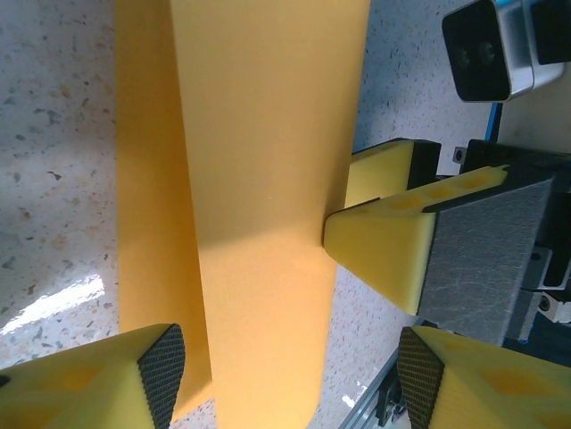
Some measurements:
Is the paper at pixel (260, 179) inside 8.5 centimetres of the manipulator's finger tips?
yes
